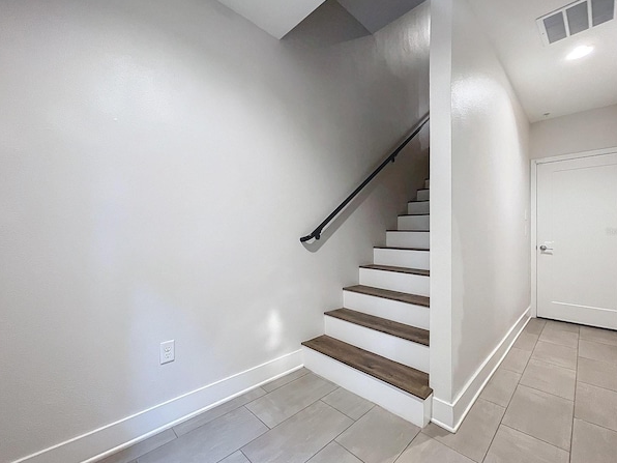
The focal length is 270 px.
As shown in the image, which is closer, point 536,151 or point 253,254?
point 253,254

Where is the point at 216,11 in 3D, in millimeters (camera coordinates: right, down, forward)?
(-561, -1350, 1679)

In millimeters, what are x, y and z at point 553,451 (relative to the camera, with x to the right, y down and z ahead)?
(1180, 1056, 1288)

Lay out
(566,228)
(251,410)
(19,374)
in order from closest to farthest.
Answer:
(19,374)
(251,410)
(566,228)

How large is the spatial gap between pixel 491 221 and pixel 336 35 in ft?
6.80

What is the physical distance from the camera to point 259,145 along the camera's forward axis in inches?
73.5

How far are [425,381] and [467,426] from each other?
0.29 m

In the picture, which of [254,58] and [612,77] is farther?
[612,77]

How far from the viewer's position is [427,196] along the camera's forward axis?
343 cm

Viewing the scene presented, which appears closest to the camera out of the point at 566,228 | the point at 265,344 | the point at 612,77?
the point at 265,344

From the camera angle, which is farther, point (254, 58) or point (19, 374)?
point (254, 58)

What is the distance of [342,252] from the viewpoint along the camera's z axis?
8.10 feet

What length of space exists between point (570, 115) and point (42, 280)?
16.3ft

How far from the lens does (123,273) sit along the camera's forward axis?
1.36m

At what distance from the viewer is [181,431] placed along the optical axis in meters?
1.47

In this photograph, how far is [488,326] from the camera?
196cm

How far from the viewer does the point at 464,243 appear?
156 cm

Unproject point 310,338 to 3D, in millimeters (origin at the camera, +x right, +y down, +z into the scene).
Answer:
(15, 858, 2194)

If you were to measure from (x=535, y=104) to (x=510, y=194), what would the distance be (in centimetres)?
127

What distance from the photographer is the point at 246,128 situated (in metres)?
1.81

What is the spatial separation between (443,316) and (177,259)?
1492mm

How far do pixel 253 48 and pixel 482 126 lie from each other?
1664mm

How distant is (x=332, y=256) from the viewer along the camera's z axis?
93.9 inches
